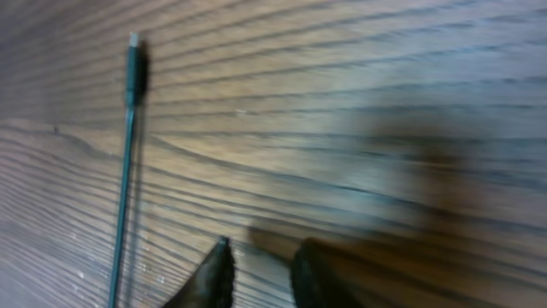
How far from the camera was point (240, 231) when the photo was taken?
111 millimetres

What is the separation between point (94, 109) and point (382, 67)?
0.148 metres

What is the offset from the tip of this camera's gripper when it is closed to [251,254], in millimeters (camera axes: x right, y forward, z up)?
(-7, 14, -5)

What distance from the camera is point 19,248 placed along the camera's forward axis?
0.192 m

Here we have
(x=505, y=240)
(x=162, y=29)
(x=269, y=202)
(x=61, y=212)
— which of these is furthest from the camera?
(x=61, y=212)

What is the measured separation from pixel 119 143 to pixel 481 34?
0.509ft

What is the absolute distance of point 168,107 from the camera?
0.127 meters

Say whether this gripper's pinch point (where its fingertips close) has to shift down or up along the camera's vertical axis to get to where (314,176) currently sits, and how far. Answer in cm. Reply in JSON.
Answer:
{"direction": "up", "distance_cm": 2.7}

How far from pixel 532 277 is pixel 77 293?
0.686 feet

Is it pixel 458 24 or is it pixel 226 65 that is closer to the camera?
pixel 458 24

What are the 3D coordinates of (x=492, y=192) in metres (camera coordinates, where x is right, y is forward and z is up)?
(0.061, 0.075, -0.011)

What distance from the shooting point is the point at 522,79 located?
72mm

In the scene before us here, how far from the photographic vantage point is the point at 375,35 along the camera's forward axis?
0.088 meters

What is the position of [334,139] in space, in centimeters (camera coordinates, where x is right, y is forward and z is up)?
(2.2, 9.4, 0.5)

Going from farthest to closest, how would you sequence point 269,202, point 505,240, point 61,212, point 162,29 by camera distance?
1. point 61,212
2. point 162,29
3. point 269,202
4. point 505,240

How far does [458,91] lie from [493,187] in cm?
2.8

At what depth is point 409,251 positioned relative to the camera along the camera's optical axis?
0.084 m

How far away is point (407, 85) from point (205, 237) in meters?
0.096

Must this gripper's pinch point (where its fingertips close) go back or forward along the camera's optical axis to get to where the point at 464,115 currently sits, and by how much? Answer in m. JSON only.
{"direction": "back", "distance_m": 0.017}

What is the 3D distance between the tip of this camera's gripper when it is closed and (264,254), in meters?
0.012

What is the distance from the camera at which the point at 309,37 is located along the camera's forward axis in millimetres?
97

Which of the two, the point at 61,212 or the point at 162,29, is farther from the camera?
the point at 61,212

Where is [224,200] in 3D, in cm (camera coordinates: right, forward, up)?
(-1.9, 11.4, -2.0)

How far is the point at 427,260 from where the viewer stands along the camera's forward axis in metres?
0.082

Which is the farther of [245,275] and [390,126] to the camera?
[245,275]

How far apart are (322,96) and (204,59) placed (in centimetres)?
5.5

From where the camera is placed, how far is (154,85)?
0.131m
